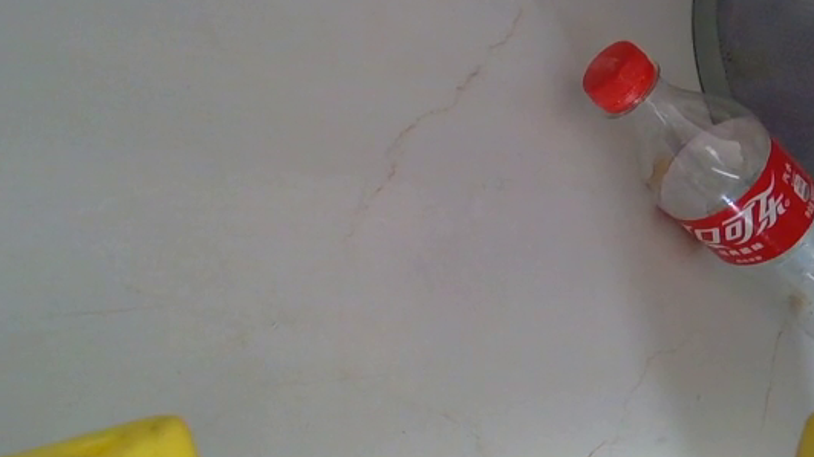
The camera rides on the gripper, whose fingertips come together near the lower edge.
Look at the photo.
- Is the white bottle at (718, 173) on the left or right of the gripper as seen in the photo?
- Confirmed: right.
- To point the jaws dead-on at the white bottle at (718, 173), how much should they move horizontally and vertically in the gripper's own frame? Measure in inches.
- It's 4.1in right and 1.1in down.
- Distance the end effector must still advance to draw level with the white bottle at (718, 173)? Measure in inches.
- Roughly 7.4in.
